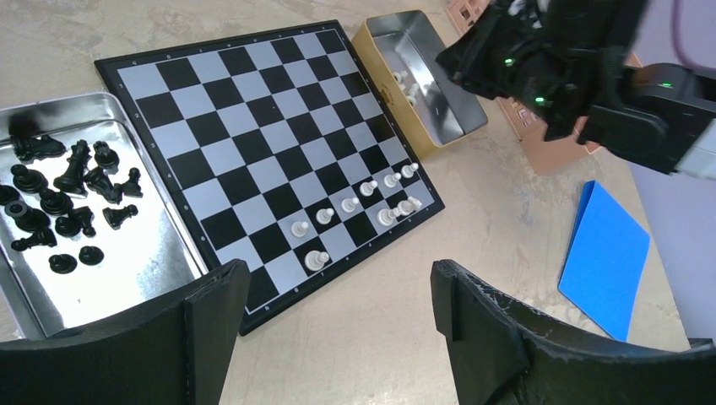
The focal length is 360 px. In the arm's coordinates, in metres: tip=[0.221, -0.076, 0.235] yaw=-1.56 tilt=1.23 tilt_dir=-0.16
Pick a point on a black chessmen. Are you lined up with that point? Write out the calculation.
Black chessmen: at (67, 183)
Going straight down, the gripper lands at: (248, 308)
Error right in the image ≈ -0.156 m
Error up in the image ≈ 0.089 m
Image right, in the arm's axes = (cos(yaw), sin(yaw)) = (cos(-1.56), sin(-1.56)) = (0.011, -1.000)
Image up, in the arm's axes = (-sin(yaw), cos(yaw)) = (1.000, 0.011)
Move = error right × image right + error up × image up = -0.156 × (0.011, -1.000) + 0.089 × (1.000, 0.011) = (0.087, 0.157) m
New position = tip + move = (0.221, -0.076) + (0.087, 0.157) = (0.308, 0.081) m
Distance to move = √(0.087² + 0.157²) = 0.179 m
Lined up (within 0.02 m)? 0.179 ≥ 0.02, so no
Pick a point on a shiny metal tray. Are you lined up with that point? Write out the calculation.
Shiny metal tray: at (150, 263)
Going straight down, the gripper lands at: (248, 308)
Error right in the image ≈ -0.088 m
Error up in the image ≈ 0.033 m
Image right, in the arm's axes = (cos(yaw), sin(yaw)) = (cos(-1.56), sin(-1.56)) = (0.011, -1.000)
Image up, in the arm's axes = (-sin(yaw), cos(yaw)) = (1.000, 0.011)
Move = error right × image right + error up × image up = -0.088 × (0.011, -1.000) + 0.033 × (1.000, 0.011) = (0.032, 0.088) m
New position = tip + move = (0.221, -0.076) + (0.032, 0.088) = (0.253, 0.012) m
Distance to move = √(0.032² + 0.088²) = 0.094 m
Lined up (within 0.02 m)? 0.094 ≥ 0.02, so no
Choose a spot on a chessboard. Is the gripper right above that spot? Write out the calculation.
Chessboard: at (296, 180)
Going straight down, the gripper lands at: (248, 308)
Error right in the image ≈ 0.030 m
Error up in the image ≈ 0.129 m
Image right, in the arm's axes = (cos(yaw), sin(yaw)) = (cos(-1.56), sin(-1.56)) = (0.011, -1.000)
Image up, in the arm's axes = (-sin(yaw), cos(yaw)) = (1.000, 0.011)
Move = error right × image right + error up × image up = 0.030 × (0.011, -1.000) + 0.129 × (1.000, 0.011) = (0.129, -0.029) m
New position = tip + move = (0.221, -0.076) + (0.129, -0.029) = (0.350, -0.105) m
Distance to move = √(0.129² + (-0.029)²) = 0.132 m
Lined up (within 0.02 m)? 0.132 ≥ 0.02, so no
